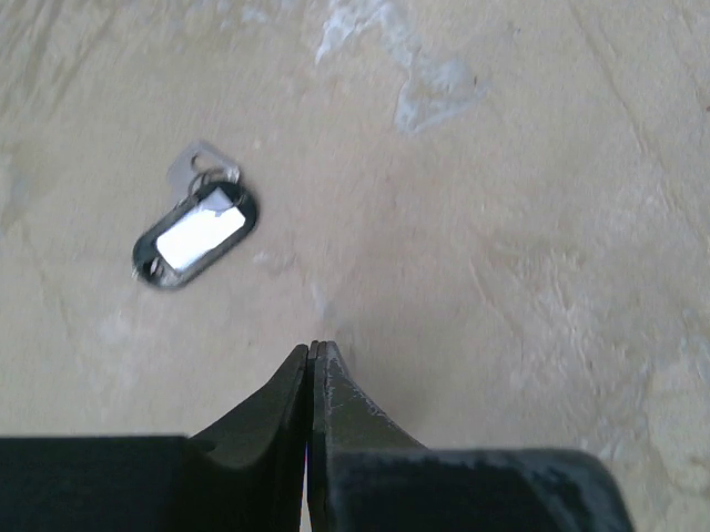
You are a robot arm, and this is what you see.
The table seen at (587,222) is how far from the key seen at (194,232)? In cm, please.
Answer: About 13.1 cm, straight-line.
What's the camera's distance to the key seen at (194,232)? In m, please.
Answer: I'd estimate 0.161 m.
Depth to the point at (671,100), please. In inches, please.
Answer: Approximately 6.1 in.
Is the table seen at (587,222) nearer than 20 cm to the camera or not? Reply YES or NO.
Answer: YES.
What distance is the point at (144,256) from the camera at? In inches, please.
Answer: 6.4 in or so.
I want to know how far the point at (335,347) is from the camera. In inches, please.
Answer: Approximately 6.2 in.
